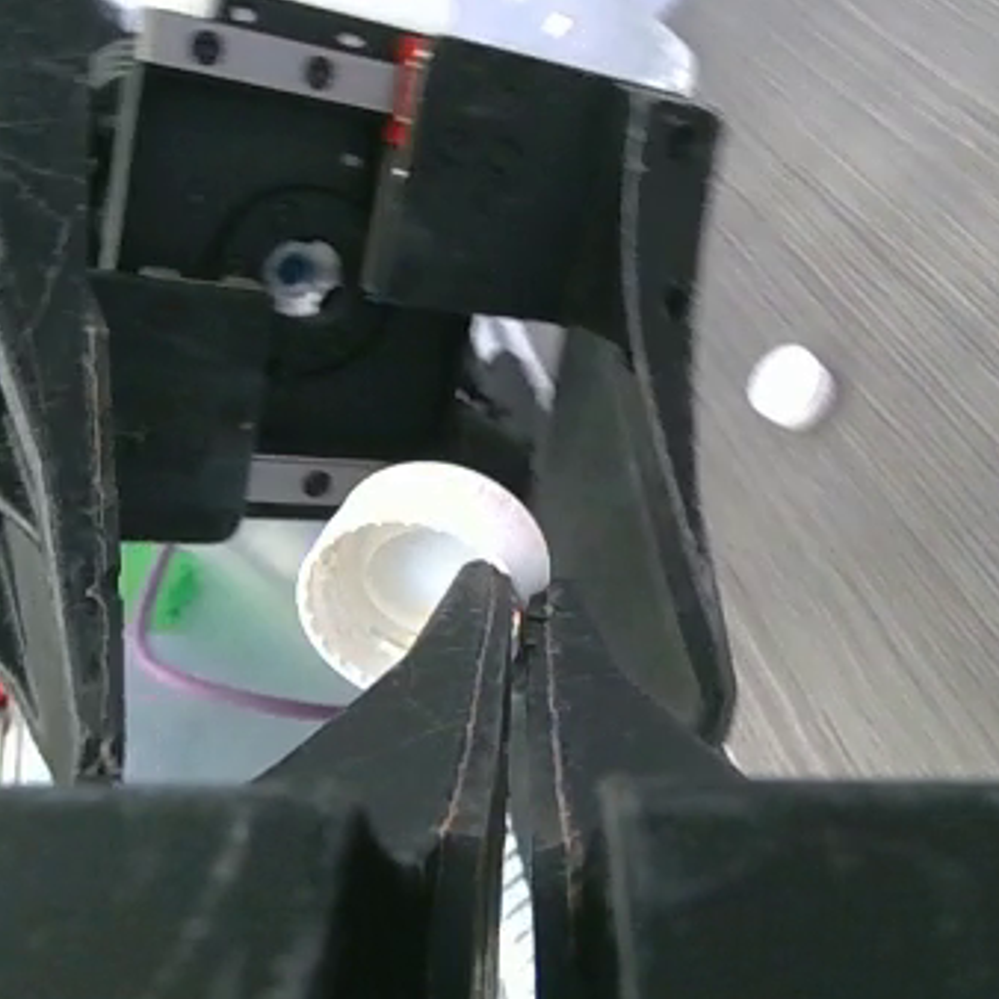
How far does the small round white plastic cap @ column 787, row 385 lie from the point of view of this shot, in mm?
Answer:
Close to 463 mm.
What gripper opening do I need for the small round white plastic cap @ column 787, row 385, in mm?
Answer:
The small round white plastic cap @ column 787, row 385: about 34 mm.
